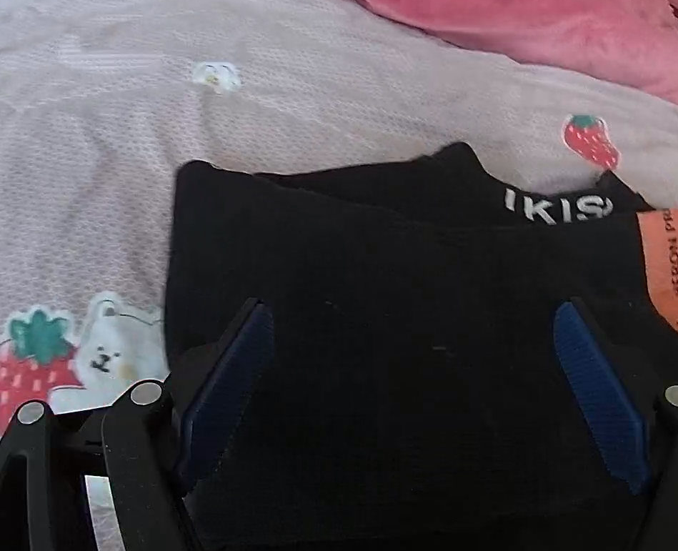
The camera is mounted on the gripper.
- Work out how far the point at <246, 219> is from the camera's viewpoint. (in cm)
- It's roughly 18.6 cm from the lens.
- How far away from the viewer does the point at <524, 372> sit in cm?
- Depth: 16.4 cm.
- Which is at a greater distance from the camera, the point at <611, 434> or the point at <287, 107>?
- It's the point at <287, 107>.
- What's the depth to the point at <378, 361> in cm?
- Approximately 16.1 cm.
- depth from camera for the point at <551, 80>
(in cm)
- Maybe 37.8 cm.
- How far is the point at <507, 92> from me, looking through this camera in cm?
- It's 34.7 cm away.
